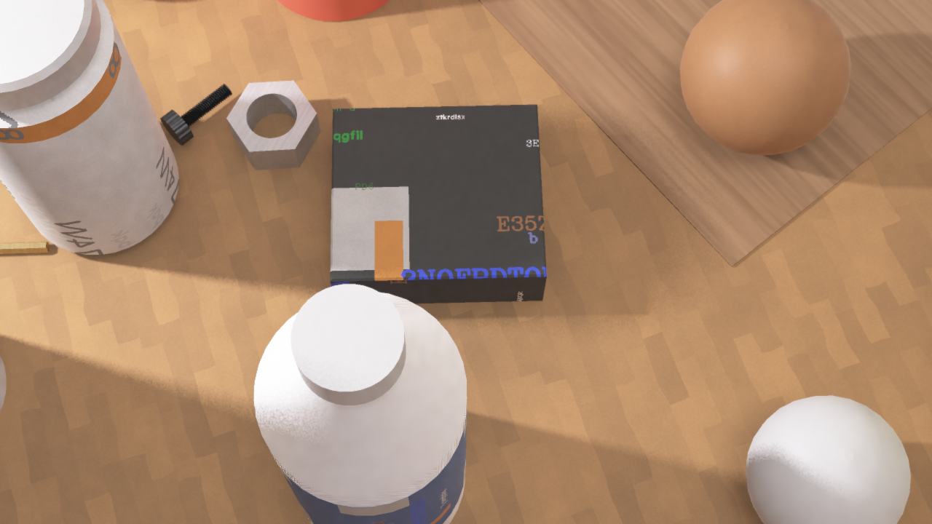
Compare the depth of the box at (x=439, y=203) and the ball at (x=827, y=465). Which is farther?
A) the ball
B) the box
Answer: B)
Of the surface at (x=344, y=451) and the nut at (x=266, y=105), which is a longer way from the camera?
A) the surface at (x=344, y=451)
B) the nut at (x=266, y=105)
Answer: B)
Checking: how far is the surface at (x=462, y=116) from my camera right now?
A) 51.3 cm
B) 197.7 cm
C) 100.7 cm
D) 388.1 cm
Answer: A)
